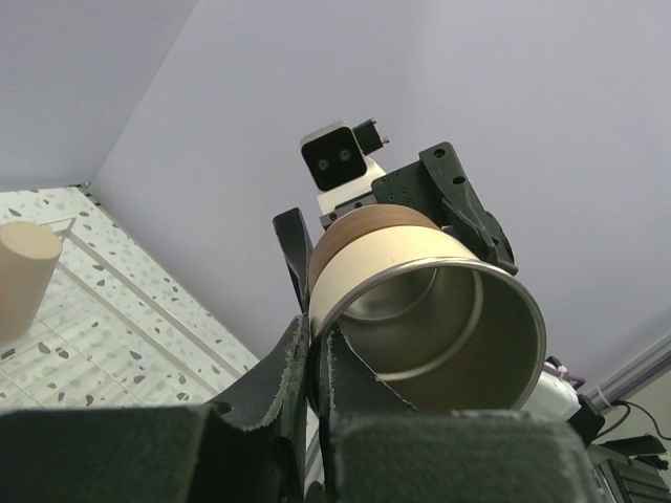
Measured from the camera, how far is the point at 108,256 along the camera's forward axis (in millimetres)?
762

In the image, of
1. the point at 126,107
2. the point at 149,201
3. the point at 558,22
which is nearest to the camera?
the point at 558,22

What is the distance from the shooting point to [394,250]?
0.424 feet

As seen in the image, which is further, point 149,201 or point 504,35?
point 149,201

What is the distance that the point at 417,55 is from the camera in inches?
27.07

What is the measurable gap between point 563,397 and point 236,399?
0.477 metres

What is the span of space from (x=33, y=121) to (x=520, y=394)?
2.704 ft

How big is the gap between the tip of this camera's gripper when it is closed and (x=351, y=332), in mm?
43

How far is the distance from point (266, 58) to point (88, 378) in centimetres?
60.9

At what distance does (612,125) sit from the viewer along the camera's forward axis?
636 mm

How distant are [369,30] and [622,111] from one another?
427 mm

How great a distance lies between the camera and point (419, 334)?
0.186 meters

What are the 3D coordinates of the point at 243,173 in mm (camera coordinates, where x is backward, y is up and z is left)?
(-817, 163, 197)

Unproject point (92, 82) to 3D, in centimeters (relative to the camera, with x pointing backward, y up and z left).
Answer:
(-70.7, 30.2, 43.6)

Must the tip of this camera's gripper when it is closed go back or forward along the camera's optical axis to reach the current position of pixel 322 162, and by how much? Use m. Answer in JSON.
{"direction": "forward", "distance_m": 0.158}

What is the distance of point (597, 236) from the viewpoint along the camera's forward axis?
26.73 inches

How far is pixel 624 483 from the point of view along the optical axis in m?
0.613

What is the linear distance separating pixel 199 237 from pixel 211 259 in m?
0.053

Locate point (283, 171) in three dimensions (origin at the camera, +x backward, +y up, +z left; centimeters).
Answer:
(-79.5, 16.2, 11.4)

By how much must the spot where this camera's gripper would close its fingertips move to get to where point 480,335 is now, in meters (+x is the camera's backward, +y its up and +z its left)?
(-0.020, -0.009, -0.065)

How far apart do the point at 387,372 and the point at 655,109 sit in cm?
69.1

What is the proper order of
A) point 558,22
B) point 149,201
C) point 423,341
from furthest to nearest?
point 149,201 → point 558,22 → point 423,341

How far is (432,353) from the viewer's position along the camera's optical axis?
18.0cm

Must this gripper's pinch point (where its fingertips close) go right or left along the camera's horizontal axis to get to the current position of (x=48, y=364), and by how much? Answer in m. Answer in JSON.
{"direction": "left", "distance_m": 0.384}

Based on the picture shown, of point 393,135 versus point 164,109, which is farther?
point 164,109

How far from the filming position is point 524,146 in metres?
0.676

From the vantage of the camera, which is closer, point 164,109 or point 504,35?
point 504,35
